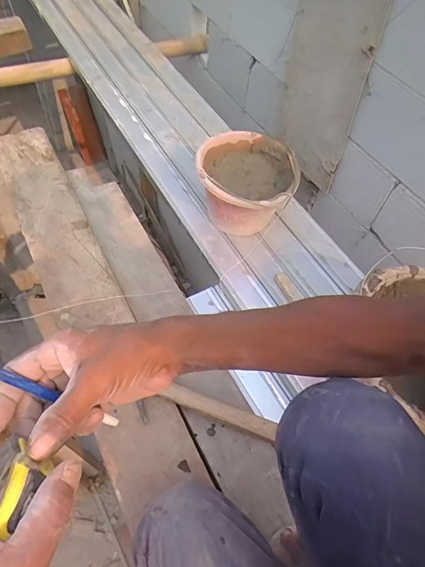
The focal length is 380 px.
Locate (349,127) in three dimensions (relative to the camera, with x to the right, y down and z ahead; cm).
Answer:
(39.8, -45.6, 112.1)

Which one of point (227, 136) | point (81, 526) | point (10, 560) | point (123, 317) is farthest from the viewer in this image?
point (81, 526)

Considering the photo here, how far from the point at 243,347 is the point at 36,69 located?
1.53 meters

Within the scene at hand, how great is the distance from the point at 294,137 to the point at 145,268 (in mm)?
810

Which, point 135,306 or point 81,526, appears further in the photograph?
point 81,526

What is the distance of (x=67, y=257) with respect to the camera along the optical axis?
842 mm

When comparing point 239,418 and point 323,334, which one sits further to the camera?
point 239,418

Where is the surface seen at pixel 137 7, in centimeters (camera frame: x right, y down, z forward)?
(-44.0, -160.6, 224.1)

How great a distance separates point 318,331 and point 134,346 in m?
0.16

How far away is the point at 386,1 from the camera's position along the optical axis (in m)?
1.03

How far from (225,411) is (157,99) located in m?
1.09

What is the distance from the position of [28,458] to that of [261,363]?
197mm

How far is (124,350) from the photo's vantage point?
30.8 centimetres

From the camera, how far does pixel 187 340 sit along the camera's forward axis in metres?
0.33

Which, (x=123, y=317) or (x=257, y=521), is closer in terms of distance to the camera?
(x=257, y=521)

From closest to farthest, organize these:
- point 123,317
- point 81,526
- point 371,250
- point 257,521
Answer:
1. point 257,521
2. point 123,317
3. point 371,250
4. point 81,526

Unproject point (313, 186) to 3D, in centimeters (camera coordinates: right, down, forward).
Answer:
(33.0, -31.8, 126.2)

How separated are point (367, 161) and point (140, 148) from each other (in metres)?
0.65

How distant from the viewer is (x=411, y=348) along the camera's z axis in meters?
0.33

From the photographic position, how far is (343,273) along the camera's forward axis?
0.91 m

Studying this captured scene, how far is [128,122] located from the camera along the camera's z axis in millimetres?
1210

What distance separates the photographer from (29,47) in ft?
4.75

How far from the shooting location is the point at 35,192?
0.95 m
